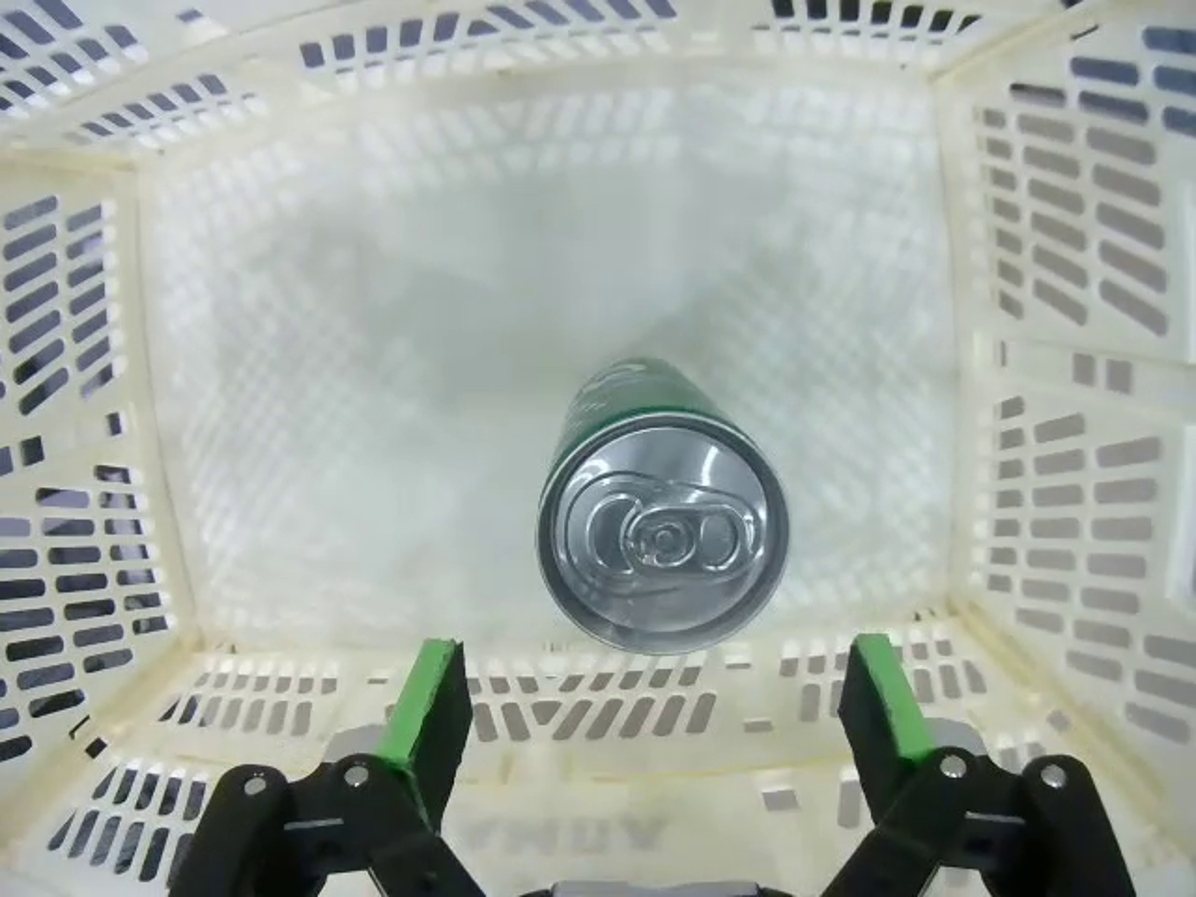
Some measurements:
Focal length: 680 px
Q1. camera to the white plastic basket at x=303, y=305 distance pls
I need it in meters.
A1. 0.254 metres

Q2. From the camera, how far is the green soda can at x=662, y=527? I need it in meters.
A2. 0.134 metres

